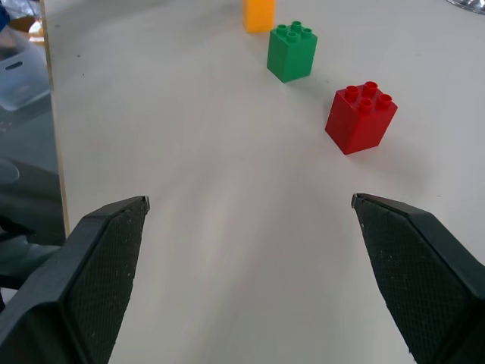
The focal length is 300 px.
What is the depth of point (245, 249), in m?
0.178
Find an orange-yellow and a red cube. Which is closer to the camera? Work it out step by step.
Orange-yellow: pixel (259, 14), depth ≈ 33.1 cm
Red cube: pixel (362, 116), depth ≈ 20.2 cm
Depths: 20.2 < 33.1
Closer: red cube
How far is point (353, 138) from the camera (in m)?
0.215
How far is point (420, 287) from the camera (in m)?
0.067
